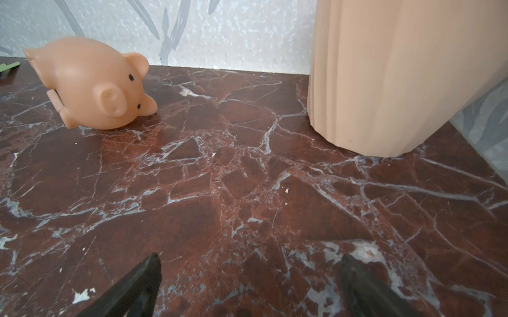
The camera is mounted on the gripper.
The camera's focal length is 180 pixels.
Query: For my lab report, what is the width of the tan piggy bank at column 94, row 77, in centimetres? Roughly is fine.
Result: 14 centimetres
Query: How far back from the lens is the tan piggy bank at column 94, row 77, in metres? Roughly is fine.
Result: 0.20 metres
